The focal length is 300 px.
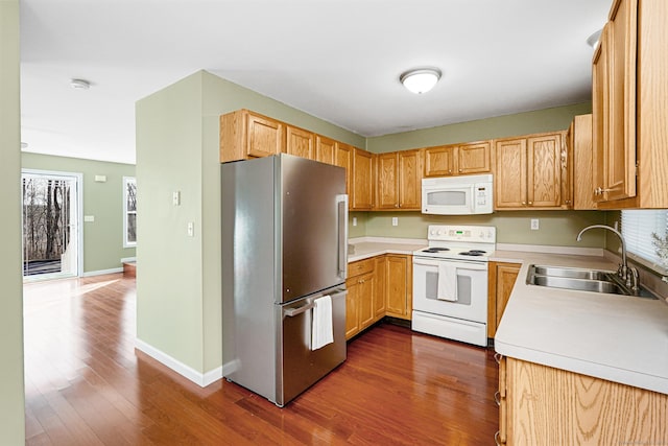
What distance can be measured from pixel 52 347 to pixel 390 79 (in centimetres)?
417

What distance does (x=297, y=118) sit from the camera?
337 centimetres

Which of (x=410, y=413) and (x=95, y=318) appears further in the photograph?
(x=95, y=318)

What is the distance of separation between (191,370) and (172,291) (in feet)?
2.21

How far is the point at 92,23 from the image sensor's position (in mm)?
1839

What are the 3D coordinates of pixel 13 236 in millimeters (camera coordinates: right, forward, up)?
(-1647, 1562, -70)

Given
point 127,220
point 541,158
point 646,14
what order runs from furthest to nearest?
point 127,220, point 541,158, point 646,14

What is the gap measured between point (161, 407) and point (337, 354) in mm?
1356

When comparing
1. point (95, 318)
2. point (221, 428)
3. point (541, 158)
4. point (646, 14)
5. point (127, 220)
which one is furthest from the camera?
point (127, 220)

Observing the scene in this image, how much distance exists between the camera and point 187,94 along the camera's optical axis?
253cm

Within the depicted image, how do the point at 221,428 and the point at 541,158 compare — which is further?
the point at 541,158

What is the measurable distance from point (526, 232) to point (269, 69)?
10.4 ft

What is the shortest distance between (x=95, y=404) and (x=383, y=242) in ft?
11.3

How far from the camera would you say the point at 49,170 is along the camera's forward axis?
226 inches

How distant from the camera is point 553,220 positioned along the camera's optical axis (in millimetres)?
3311

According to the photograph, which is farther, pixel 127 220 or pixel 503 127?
pixel 127 220

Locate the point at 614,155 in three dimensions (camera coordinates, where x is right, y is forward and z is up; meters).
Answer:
(1.06, 1.15, 0.26)

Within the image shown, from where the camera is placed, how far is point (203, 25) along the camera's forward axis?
6.15ft

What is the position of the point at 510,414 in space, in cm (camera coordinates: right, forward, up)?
(65, 112, -70)

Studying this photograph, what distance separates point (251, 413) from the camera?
208 centimetres

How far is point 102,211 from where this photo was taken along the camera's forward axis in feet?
21.2

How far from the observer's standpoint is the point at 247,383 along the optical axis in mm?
2332

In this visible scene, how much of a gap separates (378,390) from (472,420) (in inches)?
25.9
